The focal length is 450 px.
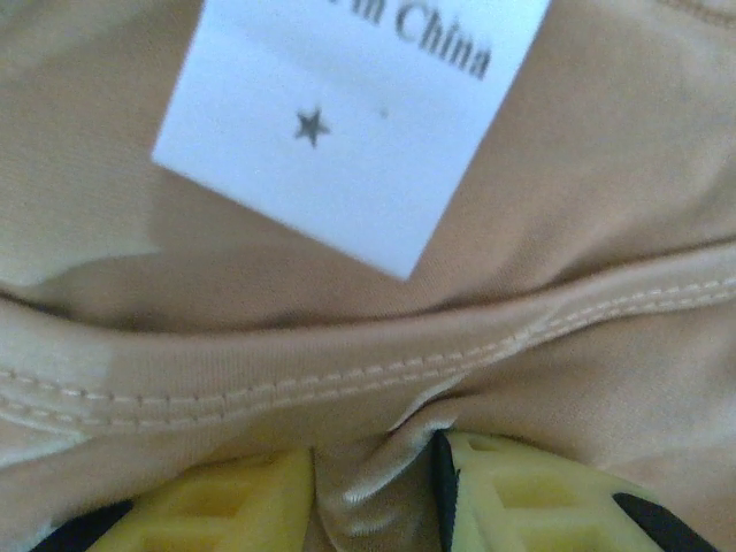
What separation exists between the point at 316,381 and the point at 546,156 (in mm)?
52

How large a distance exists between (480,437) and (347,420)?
0.024 metres

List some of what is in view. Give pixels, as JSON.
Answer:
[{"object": "white rectangular label", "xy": [345, 115]}]

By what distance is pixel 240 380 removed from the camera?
71mm

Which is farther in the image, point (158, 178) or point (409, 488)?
point (409, 488)

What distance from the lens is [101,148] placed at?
0.205ft

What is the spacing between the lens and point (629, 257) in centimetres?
7.9

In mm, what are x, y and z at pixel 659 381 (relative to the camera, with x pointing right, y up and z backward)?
(54, -19, -82)

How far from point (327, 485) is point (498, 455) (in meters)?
0.032

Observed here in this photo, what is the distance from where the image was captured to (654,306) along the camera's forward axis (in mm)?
81

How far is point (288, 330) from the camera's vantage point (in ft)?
0.238

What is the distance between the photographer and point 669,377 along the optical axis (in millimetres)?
82

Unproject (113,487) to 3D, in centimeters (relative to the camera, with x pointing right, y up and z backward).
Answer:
(-3.8, -3.2, -6.7)

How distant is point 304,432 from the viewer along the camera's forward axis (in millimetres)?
79

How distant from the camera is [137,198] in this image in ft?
0.211

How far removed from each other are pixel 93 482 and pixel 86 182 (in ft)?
0.146
